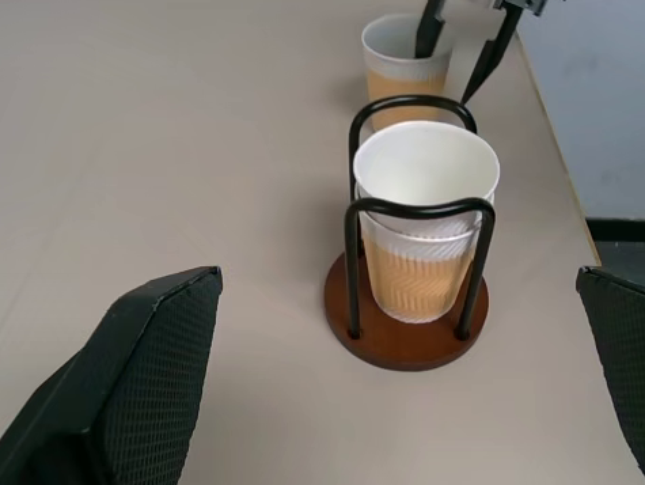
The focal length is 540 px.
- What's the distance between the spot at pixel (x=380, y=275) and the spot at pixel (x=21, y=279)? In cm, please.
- Close to 25.2 cm.
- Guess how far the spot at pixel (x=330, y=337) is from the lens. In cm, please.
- 32.0 cm, roughly.
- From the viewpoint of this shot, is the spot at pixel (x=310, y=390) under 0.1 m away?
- no
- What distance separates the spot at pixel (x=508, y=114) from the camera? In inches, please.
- The depth is 17.6 in.
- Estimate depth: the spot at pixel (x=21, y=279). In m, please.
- Looks like 0.369 m.
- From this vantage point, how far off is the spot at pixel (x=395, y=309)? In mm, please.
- Approximately 305 mm.
